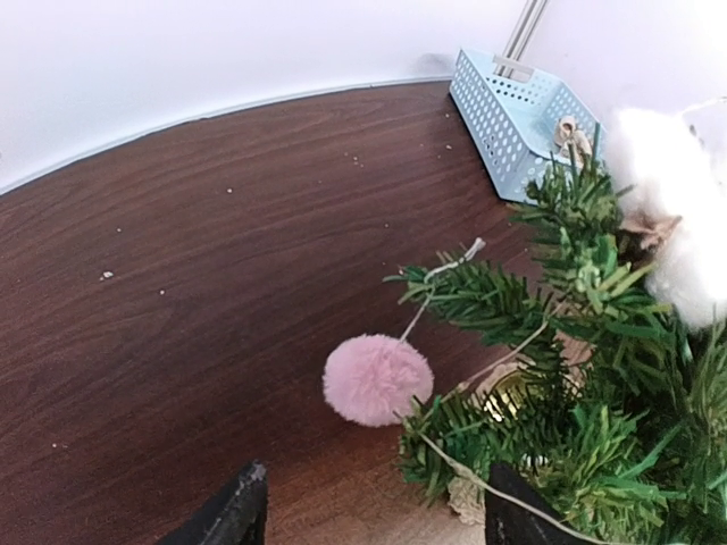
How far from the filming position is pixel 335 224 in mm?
346

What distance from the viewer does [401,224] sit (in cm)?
36.6

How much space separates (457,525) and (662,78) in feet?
2.426

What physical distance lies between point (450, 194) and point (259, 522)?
0.383 metres

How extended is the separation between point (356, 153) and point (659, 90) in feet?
1.871

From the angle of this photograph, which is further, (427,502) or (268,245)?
(268,245)

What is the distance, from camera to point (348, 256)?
1.080 ft

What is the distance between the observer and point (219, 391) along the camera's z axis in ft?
0.786

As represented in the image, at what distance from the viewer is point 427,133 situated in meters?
0.473

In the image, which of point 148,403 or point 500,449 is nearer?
point 500,449

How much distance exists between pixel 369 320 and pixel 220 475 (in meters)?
0.159

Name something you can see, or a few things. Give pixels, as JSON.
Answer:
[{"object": "fluffy pink pom-pom", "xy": [377, 380]}]

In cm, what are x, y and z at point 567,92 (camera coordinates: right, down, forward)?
(33.1, -32.8, 54.0)

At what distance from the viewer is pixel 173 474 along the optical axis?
20.1 cm

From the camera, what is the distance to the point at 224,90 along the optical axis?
0.414 meters

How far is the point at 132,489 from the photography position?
186 millimetres

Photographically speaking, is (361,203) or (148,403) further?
(361,203)

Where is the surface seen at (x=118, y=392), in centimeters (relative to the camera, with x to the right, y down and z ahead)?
(-17.7, 7.5, 21.8)
